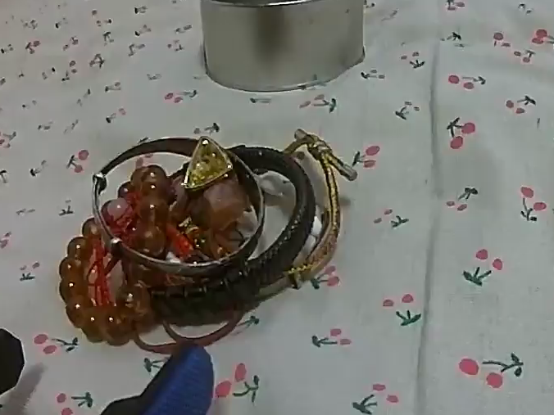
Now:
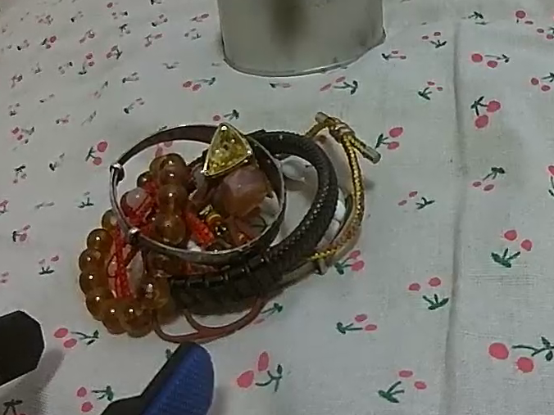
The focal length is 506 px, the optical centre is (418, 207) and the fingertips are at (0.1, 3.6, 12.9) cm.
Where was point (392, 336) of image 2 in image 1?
[366, 350]
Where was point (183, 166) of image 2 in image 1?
[164, 178]
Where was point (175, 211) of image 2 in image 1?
[156, 222]
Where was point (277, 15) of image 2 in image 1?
[260, 31]
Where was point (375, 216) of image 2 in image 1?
[351, 233]
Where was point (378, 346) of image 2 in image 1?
[352, 360]
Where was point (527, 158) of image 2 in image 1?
[500, 180]
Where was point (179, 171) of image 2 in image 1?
[160, 183]
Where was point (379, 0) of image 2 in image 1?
[359, 19]
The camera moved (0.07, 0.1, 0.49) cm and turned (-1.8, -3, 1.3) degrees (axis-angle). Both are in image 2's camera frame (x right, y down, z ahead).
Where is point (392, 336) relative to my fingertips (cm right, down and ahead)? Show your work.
In image 1: (366, 350)
Lens distortion: small
With the camera's turn undone = (366, 350) rotated by (1.8, 3, -1.3) degrees = (396, 333)
Parallax in x = 396 - 392 = 4 px, too small to triangulate
Depth by eye ≈ 14.5 cm
Right of the camera = (x - centre x) * depth / focal length = (392 - 418) * 14.5 / 506 = -0.7 cm
Down from the camera = (y - centre y) * depth / focal length = (336 - 207) * 14.5 / 506 = 3.7 cm
Offset = (right, down, depth) - fingertips = (-0.7, 3.7, 14.5) - (0.1, 3.6, 12.9) = (-0.8, 0.1, 1.6) cm
Would the fingertips close on that exact spot? maybe
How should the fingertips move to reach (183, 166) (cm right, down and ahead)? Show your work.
In image 1: (164, 178)
Lens distortion: too large to triangulate
Depth by eye ≈ 17.9 cm
Right of the camera ≈ -9.0 cm
Down from the camera ≈ -1.6 cm
Offset = (right, down, depth) - fingertips = (-9.0, -1.6, 17.9) - (0.1, 3.6, 12.9) = (-9.1, -5.2, 5.0) cm
Would the fingertips close on that exact spot? no
